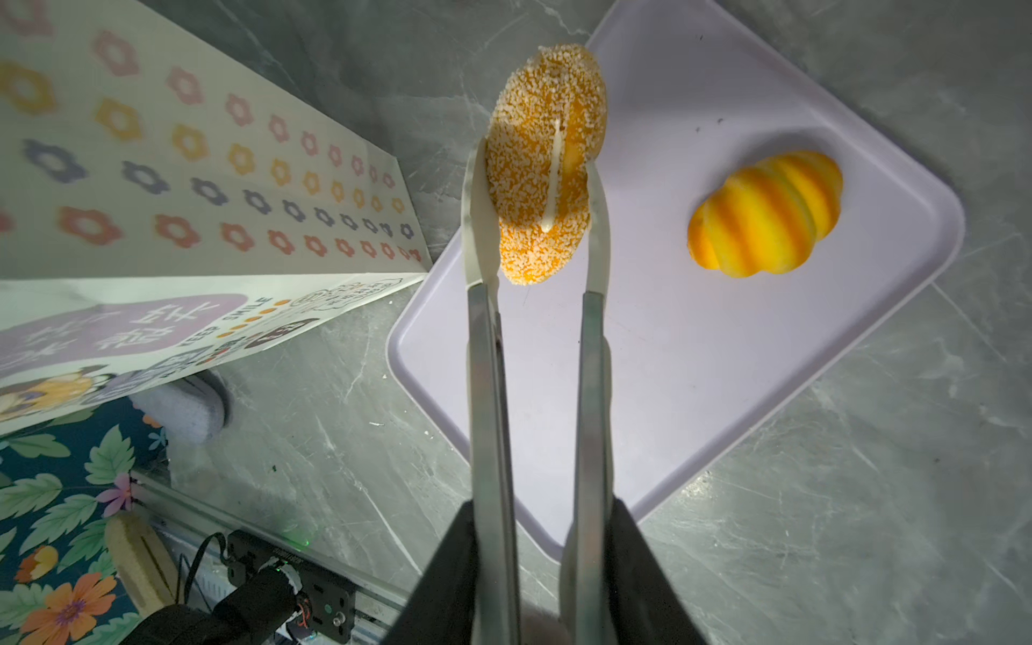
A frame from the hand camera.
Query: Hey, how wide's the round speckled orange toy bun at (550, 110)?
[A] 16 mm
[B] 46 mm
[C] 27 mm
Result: [B] 46 mm
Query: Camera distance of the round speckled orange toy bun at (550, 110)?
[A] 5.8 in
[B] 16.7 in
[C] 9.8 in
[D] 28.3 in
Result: [A] 5.8 in
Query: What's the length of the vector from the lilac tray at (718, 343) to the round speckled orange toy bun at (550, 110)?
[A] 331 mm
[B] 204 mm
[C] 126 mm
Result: [B] 204 mm
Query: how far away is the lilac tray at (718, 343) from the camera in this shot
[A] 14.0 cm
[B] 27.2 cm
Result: [B] 27.2 cm
